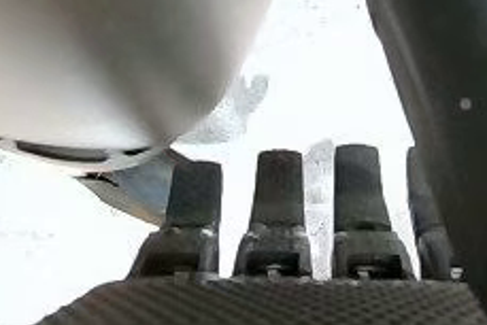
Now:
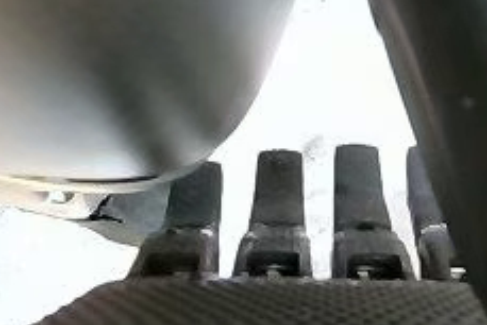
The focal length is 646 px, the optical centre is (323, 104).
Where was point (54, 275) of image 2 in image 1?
[45, 225]
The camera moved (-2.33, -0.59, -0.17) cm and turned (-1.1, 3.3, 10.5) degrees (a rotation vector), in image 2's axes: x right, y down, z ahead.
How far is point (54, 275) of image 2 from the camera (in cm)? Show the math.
In image 1: (45, 225)
Lens distortion: small
Corrected for the turn = (45, 225) rotated by (1.1, -3.3, -10.5) degrees = (28, 268)
Disparity in x = 28 - 54 = -26 px
Pixels from centre = 28 - 323 = -295 px
Depth = (focal length * move right - pixels from centre * move ahead) / disparity = (646 * (-2.33) - (-295) * (-0.17)) / (-26) = (-1505.18 - 50.15) / (-26) = -1555.33 / (-26) = 59.8 cm
